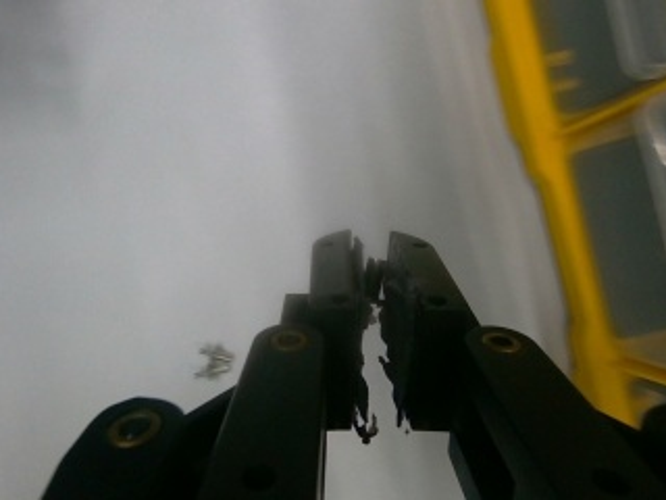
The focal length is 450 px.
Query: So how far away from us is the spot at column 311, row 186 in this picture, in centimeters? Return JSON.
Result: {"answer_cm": 25.1}
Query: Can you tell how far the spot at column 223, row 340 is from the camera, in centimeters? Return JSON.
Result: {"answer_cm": 24.5}
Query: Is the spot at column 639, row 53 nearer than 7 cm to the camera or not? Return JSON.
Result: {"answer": false}
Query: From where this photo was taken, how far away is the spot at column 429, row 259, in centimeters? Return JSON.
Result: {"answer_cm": 9.9}
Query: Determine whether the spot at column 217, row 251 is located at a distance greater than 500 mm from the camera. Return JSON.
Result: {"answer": false}
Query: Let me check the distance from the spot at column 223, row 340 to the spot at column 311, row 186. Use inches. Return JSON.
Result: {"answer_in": 3.8}
